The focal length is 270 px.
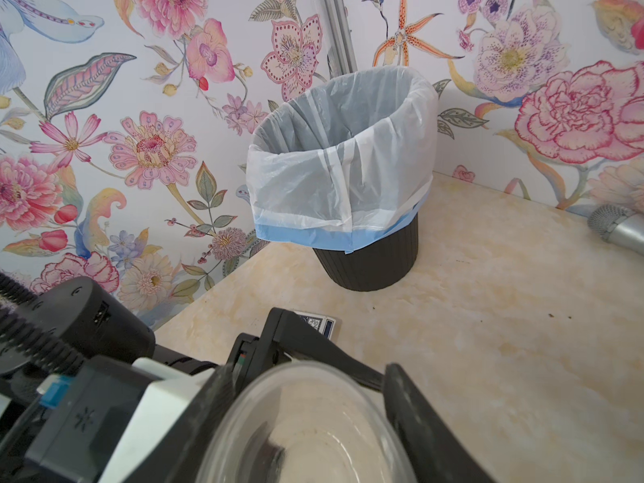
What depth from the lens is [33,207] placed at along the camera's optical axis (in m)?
0.434

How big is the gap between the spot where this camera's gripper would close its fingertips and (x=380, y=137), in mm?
244

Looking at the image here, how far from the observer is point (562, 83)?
372mm

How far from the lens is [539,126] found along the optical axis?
0.421 meters

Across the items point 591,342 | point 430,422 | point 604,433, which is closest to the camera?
point 430,422

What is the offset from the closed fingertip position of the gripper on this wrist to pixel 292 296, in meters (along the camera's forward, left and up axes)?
(0.435, 0.056, -0.051)

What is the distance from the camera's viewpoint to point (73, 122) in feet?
1.379

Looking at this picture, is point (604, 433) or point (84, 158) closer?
point (604, 433)

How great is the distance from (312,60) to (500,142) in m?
0.423

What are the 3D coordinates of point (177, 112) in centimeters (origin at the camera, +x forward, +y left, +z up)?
(49.9, 28.0, 23.3)

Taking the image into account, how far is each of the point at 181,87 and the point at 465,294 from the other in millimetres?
596

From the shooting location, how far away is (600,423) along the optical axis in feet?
0.968

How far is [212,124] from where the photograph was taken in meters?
0.544

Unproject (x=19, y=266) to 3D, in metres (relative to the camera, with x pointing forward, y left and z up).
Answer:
(0.456, 0.544, -0.042)

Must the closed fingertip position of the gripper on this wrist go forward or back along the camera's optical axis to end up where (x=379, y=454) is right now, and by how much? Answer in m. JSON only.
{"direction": "back", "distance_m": 0.020}

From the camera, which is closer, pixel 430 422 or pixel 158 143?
pixel 430 422

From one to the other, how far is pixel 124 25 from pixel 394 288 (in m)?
0.600

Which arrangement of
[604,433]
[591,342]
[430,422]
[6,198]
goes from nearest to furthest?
[430,422]
[604,433]
[591,342]
[6,198]

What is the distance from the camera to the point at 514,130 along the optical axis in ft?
1.488

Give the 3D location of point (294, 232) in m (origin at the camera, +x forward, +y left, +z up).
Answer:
(0.338, 0.036, 0.012)

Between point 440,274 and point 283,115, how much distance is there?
0.358 meters

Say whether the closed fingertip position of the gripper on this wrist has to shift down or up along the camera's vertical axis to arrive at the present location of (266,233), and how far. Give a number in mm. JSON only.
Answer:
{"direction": "up", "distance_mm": 58}

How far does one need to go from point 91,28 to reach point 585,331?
2.599 feet

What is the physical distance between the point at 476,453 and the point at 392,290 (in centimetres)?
21.7

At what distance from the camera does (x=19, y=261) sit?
0.453 metres

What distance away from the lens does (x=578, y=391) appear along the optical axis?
12.40 inches

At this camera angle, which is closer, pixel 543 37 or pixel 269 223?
pixel 269 223
